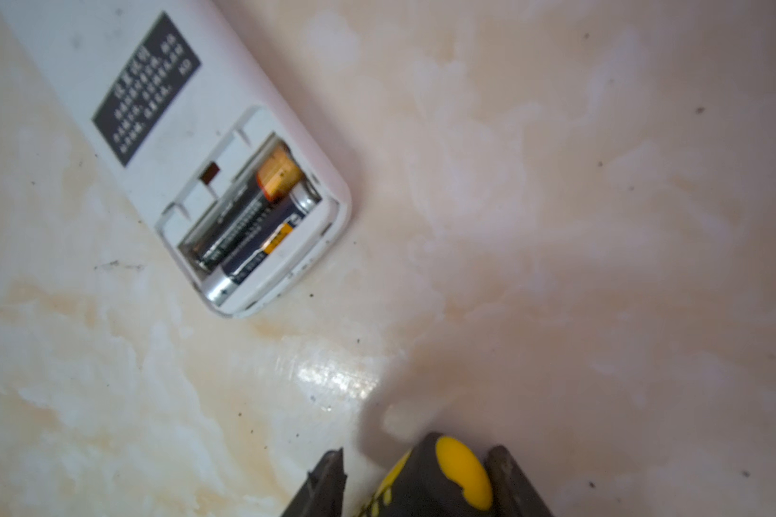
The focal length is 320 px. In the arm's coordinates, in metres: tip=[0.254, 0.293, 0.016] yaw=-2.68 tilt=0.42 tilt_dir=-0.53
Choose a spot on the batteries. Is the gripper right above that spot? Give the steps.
Batteries: at (249, 217)
Spot straight below the gripper: (407, 468)
Error right in the picture ≈ -0.043 m
Error up in the picture ≈ 0.068 m
Picture right, in the arm's axes = (cos(yaw), sin(yaw)) = (cos(-2.68), sin(-2.68)) = (-0.895, -0.445)
Picture up, in the arm's axes = (-sin(yaw), cos(yaw)) = (0.445, -0.895)
Move = error right × picture right + error up × picture up = -0.043 × (-0.895, -0.445) + 0.068 × (0.445, -0.895) = (0.069, -0.042) m
New position = tip + move = (0.254, 0.293) + (0.069, -0.042) = (0.323, 0.251) m
Length of the move = √(0.069² + (-0.042)²) = 0.081 m
Lined up (within 0.02 m)? 0.081 ≥ 0.02, so no
